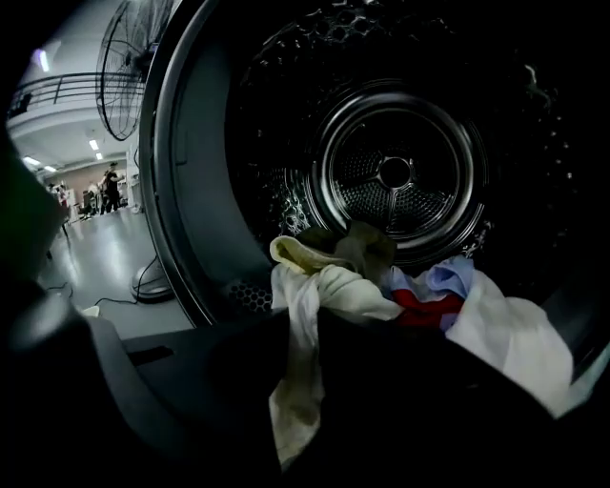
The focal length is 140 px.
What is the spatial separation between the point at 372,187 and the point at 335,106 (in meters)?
0.274

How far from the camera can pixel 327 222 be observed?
0.498m

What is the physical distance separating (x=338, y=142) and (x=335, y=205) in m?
0.208

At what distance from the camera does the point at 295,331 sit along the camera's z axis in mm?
95

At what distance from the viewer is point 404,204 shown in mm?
394

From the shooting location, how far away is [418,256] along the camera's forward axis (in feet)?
1.267

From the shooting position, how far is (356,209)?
46.5 cm

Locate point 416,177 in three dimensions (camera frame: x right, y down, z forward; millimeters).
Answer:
(326, -185, 357)

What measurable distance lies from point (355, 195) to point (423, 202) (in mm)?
219

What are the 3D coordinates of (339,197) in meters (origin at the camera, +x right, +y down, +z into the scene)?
(0.109, -0.140, 0.477)

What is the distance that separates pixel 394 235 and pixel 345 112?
415 mm

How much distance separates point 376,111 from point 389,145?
11.3cm

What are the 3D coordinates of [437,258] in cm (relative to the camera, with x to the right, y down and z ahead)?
(39.5, 6.1, 35.3)

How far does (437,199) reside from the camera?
341 millimetres

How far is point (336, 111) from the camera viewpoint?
0.345 metres

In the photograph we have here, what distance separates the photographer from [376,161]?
0.392 metres

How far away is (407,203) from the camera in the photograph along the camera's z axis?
38.9cm
